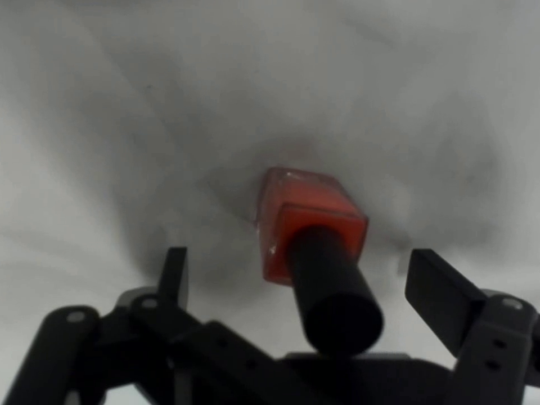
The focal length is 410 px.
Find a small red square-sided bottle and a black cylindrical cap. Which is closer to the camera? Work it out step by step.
Small red square-sided bottle: pixel (305, 200), depth ≈ 12.4 cm
Black cylindrical cap: pixel (340, 313), depth ≈ 9.1 cm
Comparison: 9.1 < 12.4
Closer: black cylindrical cap
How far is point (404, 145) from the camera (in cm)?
15.2
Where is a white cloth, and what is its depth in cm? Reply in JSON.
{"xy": [80, 124], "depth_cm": 15.4}
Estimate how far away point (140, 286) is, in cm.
17.7
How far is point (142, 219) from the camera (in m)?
0.17
